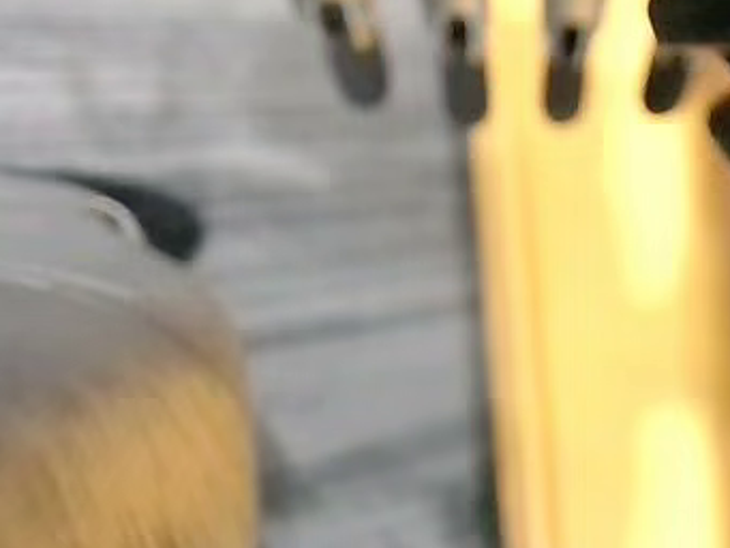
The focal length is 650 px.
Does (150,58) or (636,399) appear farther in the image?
(150,58)

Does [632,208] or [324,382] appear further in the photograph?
[324,382]

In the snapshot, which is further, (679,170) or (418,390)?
(418,390)

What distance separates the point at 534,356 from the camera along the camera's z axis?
0.390 m

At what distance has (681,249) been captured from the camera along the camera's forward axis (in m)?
0.409

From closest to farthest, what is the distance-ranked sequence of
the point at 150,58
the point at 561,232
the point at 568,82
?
the point at 568,82
the point at 561,232
the point at 150,58

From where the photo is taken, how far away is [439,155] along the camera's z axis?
573 mm

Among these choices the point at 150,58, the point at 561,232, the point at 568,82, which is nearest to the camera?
the point at 568,82

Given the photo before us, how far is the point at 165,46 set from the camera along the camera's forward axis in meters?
0.515

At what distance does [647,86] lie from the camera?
0.118 meters

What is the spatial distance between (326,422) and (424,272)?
0.150 metres

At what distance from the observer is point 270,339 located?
540 millimetres

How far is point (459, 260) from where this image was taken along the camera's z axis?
581mm

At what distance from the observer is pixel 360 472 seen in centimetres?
56.3

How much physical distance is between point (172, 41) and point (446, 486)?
0.430 metres

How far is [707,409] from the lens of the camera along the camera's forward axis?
41.9 cm

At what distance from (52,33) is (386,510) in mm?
448

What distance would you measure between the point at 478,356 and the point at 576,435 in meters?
0.200

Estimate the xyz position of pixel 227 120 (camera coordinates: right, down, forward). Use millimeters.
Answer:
(-104, -120, 527)

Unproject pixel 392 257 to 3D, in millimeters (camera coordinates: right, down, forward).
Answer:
(25, -14, 565)

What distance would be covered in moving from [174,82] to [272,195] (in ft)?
0.358

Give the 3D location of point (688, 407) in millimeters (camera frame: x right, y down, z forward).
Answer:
(220, 92, 414)

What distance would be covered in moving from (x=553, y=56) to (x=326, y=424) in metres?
0.460
